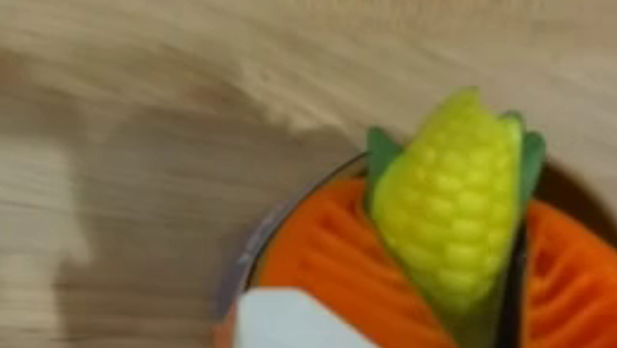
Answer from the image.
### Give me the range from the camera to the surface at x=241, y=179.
Roughly 34.5 cm

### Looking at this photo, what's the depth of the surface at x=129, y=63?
Roughly 33.3 cm

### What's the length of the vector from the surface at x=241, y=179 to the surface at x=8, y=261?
Roughly 9.6 cm

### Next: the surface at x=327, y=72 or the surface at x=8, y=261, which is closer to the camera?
The surface at x=8, y=261

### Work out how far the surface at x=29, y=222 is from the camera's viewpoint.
Roughly 31.7 cm

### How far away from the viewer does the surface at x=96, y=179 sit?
Roughly 32.6 cm

